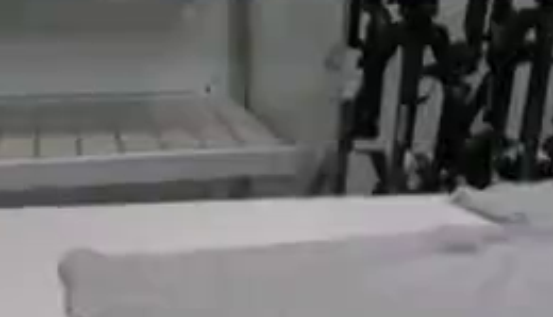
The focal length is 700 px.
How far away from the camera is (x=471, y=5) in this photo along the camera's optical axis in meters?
1.050

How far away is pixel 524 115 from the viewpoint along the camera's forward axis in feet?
4.306

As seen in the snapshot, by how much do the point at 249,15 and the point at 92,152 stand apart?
1.313 feet

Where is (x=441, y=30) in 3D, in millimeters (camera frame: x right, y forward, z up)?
(257, 1184, 199)

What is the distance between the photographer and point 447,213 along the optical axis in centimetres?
62.0

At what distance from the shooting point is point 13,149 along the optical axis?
0.972 meters

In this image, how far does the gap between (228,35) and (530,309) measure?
951mm

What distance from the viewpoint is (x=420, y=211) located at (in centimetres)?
62.2

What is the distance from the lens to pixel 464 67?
106.7 centimetres

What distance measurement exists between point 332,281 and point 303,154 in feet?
1.713

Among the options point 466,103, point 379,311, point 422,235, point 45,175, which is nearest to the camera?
point 379,311

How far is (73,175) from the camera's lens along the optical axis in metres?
0.917

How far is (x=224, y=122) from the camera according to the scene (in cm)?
115.1

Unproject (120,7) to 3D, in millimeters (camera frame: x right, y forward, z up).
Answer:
(-280, 1253, 265)

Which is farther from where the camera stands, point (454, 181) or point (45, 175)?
point (454, 181)

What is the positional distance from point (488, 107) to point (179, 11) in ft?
1.854

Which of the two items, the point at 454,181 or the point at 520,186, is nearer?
the point at 520,186

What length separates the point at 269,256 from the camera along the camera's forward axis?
1.682 ft

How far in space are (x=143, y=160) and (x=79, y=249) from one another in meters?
0.452

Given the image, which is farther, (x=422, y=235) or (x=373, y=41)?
(x=373, y=41)

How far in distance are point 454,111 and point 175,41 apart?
511mm

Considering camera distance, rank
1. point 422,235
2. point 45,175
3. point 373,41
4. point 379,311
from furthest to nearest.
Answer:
point 373,41 → point 45,175 → point 422,235 → point 379,311

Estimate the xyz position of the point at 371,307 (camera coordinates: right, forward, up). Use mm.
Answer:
(58, 445, -94)
